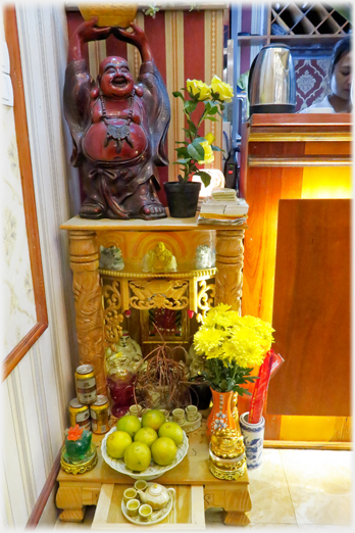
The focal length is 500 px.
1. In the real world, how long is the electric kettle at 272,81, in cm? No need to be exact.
22 centimeters
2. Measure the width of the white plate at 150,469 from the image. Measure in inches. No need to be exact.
9 inches
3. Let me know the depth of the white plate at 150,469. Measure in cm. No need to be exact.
150 centimeters
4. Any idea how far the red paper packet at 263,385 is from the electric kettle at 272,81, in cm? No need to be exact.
99 centimeters
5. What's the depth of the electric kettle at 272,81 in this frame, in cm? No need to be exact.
161 centimeters
